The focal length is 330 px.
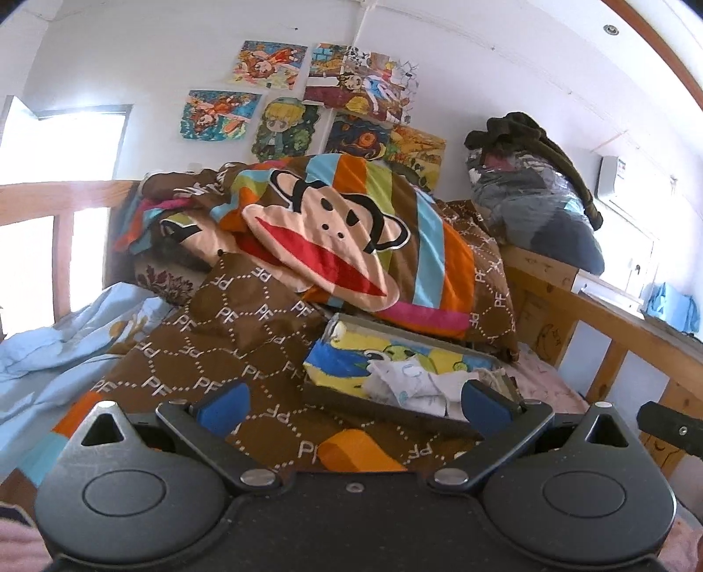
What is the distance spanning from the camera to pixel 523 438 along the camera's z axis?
7.1 cm

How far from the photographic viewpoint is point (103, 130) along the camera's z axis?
1.260m

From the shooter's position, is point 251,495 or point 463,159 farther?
point 463,159

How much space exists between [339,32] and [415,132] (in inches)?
27.78

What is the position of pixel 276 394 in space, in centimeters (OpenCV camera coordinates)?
(-9.8, 11.2, 38.8)

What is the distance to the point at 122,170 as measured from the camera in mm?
1354

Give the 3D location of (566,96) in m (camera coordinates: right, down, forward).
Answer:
(1.216, -1.194, 1.318)

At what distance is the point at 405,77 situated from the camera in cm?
132.9

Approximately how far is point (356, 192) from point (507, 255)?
2.282 ft

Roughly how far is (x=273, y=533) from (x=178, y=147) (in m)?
1.780

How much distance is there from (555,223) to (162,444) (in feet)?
4.119

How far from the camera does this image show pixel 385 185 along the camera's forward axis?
2.463 ft

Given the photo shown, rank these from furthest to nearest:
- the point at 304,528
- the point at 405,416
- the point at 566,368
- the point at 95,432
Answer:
the point at 566,368, the point at 405,416, the point at 95,432, the point at 304,528

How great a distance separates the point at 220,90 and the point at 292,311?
56.54 inches

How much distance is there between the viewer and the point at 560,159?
1085 millimetres

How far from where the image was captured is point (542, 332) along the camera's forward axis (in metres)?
0.841

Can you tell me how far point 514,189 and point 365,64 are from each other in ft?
3.116

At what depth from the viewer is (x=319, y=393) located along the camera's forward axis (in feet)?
1.298

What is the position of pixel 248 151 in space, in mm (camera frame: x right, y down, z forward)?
(-509, -716, 1378)

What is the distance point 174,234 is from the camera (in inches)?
21.26

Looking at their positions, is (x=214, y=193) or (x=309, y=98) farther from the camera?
(x=309, y=98)

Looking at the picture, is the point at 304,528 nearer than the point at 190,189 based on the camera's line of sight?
Yes

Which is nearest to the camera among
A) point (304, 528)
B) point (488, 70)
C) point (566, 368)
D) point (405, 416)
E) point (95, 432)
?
point (304, 528)
